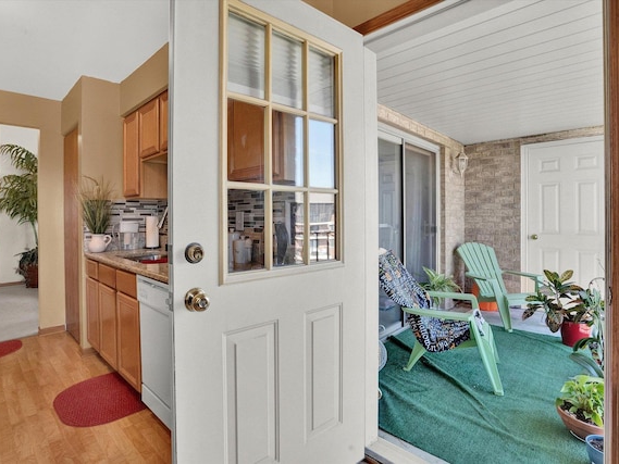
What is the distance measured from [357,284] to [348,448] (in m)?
0.73

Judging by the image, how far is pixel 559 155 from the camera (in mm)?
4212

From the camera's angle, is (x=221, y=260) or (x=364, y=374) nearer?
(x=221, y=260)

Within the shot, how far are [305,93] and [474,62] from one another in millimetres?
1627

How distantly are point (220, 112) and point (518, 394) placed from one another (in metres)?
2.53

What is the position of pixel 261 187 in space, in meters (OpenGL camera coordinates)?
(-0.17, 0.16, -1.24)

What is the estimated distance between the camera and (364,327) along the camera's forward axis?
65.1 inches

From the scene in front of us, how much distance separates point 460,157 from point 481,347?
3.02 m

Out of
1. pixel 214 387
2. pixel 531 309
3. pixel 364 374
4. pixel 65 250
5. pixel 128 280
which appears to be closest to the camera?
pixel 214 387

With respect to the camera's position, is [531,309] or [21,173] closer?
[531,309]

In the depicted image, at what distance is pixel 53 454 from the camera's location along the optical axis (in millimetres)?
1732

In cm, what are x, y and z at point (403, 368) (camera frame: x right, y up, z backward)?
(72, -107, -270)

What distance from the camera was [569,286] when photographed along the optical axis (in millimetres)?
2486

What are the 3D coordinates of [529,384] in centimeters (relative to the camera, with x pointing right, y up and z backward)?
(155, -108, -249)

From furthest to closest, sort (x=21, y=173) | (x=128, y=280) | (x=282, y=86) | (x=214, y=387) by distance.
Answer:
(x=21, y=173), (x=128, y=280), (x=282, y=86), (x=214, y=387)

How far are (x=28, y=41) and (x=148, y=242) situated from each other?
1796mm

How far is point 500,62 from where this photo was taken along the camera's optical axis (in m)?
2.38

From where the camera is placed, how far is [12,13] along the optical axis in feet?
7.04

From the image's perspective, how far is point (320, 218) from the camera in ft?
4.77

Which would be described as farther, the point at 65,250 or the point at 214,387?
the point at 65,250

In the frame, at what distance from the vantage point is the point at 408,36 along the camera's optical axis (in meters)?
1.56

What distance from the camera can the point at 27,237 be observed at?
19.9 ft

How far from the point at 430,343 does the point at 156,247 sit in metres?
2.59
